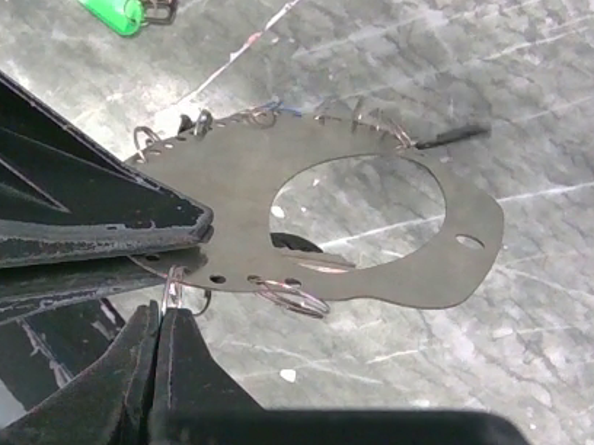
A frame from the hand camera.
**From where this photo was taken, how far away is the green tag near [109, 3]?**
About 35.7 centimeters

**which is nearer, the spot at pixel [454, 370] or the spot at pixel [216, 170]**
The spot at pixel [216, 170]

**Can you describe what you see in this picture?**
Black gripper fingers are at a flat grey metal plate with a large oval hole and small wire rings along its edges, above a grey marbled surface with a bright green item near the top.

**What is the direct line distance between the spot at pixel [322, 67] and the green tag near [109, 3]?**
About 12.9 centimeters

**Please report the distance between the lens and the spot at pixel [347, 309].**
About 38.5 centimeters

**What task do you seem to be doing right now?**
Handling a flat metal plate with rings

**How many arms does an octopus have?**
Eight

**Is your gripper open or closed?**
Closed, or nearly so

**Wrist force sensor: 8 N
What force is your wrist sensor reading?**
8 N

